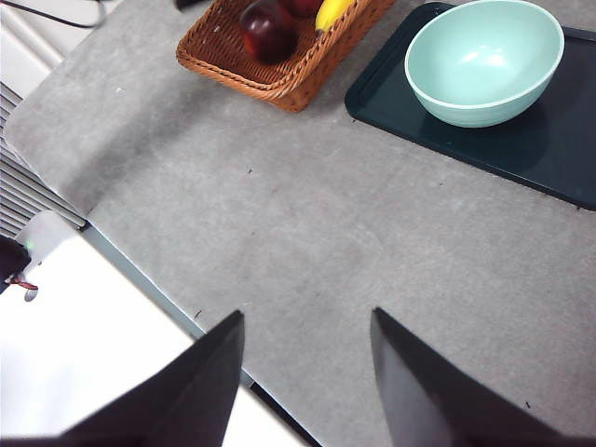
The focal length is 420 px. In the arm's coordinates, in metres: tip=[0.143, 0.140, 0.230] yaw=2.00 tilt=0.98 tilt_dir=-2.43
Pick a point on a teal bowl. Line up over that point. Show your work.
Teal bowl: pixel (482, 60)
Going straight down, the gripper lands at: (421, 416)
Error right in the picture ≈ 0.102 m
Error up in the picture ≈ 0.300 m
Picture right, in the arm's axes = (cos(yaw), sin(yaw)) = (cos(2.00), sin(2.00)) = (-0.416, 0.909)
Picture up, in the arm's axes = (-sin(yaw), cos(yaw)) = (-0.909, -0.416)
Move = error right × picture right + error up × picture up = 0.102 × (-0.416, 0.909) + 0.300 × (-0.909, -0.416) = (-0.315, -0.032) m
Target = tip + move = (0.143, 0.140) + (-0.315, -0.032) = (-0.172, 0.108) m
Length of the move = √((-0.315)² + (-0.032)²) = 0.317 m
Lined up to begin with (within 0.02 m)? 0.317 ≥ 0.02, so no
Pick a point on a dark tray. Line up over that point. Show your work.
Dark tray: pixel (543, 149)
Going straight down, the gripper lands at: (421, 416)
Error right in the picture ≈ 0.127 m
Error up in the picture ≈ 0.194 m
Picture right, in the arm's axes = (cos(yaw), sin(yaw)) = (cos(2.00), sin(2.00)) = (-0.416, 0.909)
Picture up, in the arm's axes = (-sin(yaw), cos(yaw)) = (-0.909, -0.416)
Move = error right × picture right + error up × picture up = 0.127 × (-0.416, 0.909) + 0.194 × (-0.909, -0.416) = (-0.229, 0.035) m
Target = tip + move = (0.143, 0.140) + (-0.229, 0.035) = (-0.086, 0.175) m
Length of the move = √((-0.229)² + 0.035²) = 0.232 m
Lined up to begin with (within 0.02 m)? 0.232 ≥ 0.02, so no
